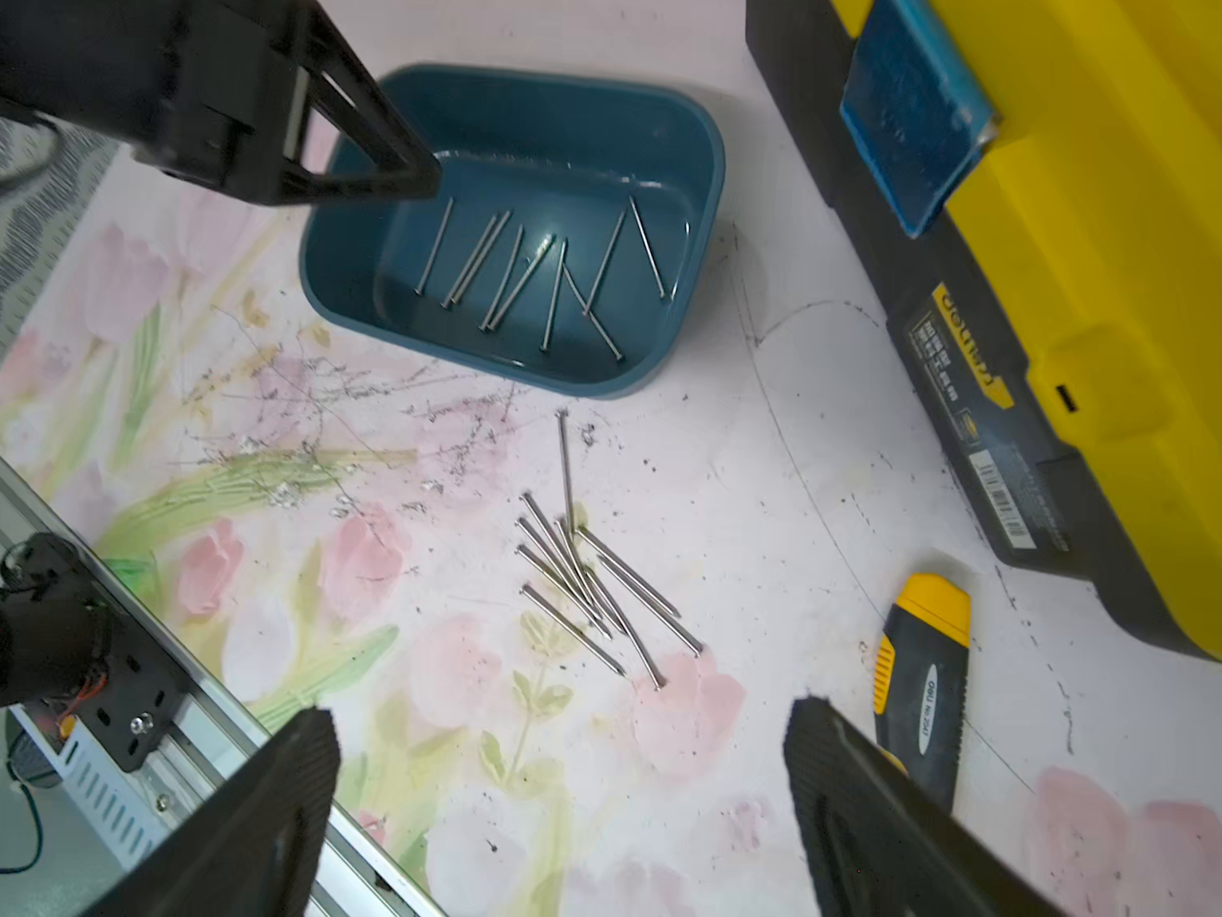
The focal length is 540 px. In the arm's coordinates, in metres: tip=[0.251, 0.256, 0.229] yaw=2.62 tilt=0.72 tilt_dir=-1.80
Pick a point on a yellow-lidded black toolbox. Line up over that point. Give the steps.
Yellow-lidded black toolbox: at (1108, 300)
Spot straight below the gripper: (654, 610)
Error right in the picture ~ 0.132 m
Error up in the picture ~ 0.091 m
Picture right, in the arm's axes = (cos(yaw), sin(yaw)) = (cos(2.62), sin(2.62)) = (-0.867, 0.498)
Picture up, in the arm's axes = (-sin(yaw), cos(yaw)) = (-0.498, -0.867)
Move = error right * picture right + error up * picture up = 0.132 * (-0.867, 0.498) + 0.091 * (-0.498, -0.867) = (-0.160, -0.013) m
Target = tip + move = (0.251, 0.256) + (-0.160, -0.013) = (0.091, 0.243) m
Length of the move = sqrt((-0.160)**2 + (-0.013)**2) = 0.161 m
Lined up already (within 0.02 m)? 0.161 >= 0.02, so no
